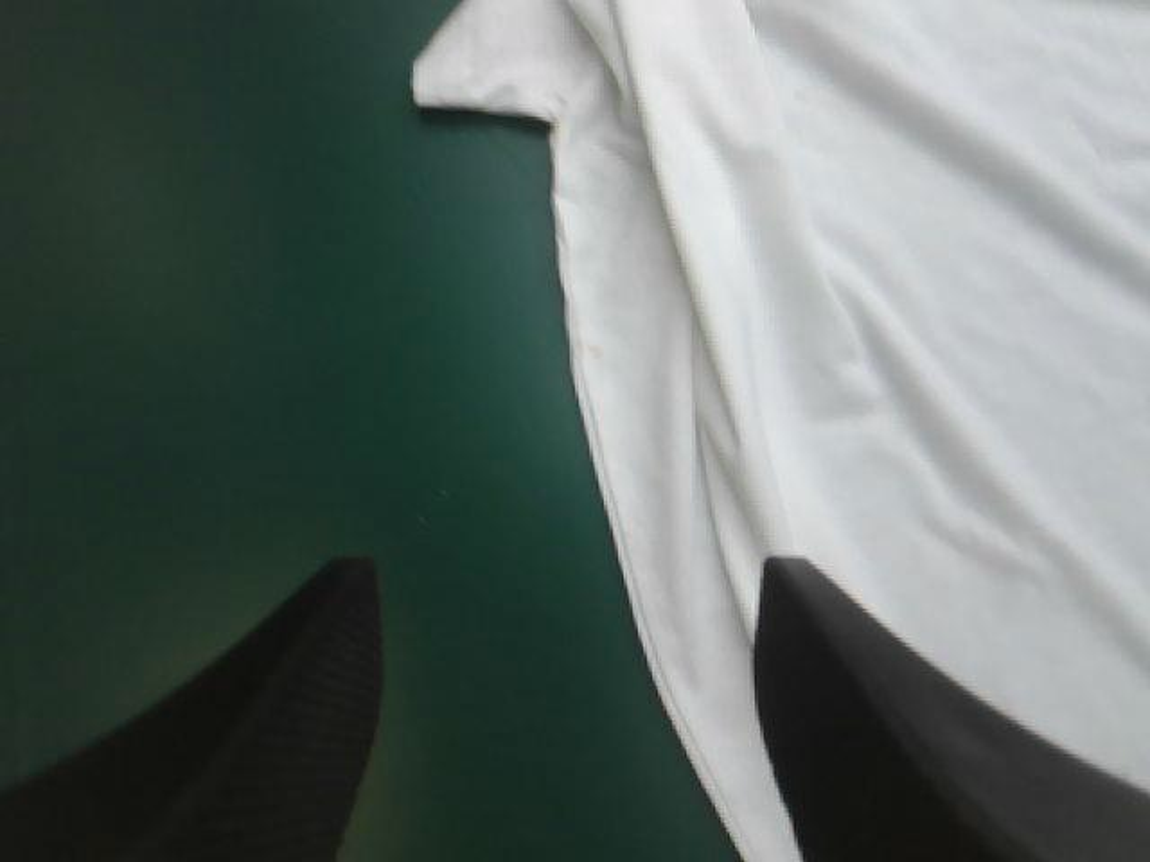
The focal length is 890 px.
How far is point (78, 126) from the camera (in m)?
0.381
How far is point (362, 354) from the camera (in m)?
0.356
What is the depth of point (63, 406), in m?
0.360
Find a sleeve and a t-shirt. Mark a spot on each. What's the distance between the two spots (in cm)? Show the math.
Sleeve: pixel (500, 54), depth ~ 36.2 cm
T-shirt: pixel (852, 223), depth ~ 34.7 cm
Gap in the image plane ~ 15.5 cm
Depth gap = 36.2 - 34.7 = 1.5 cm
Distance = sqrt(gap in the image plane**2 + depth gap**2) = sqrt(15.5**2 + 1.5**2) = 15.6 cm
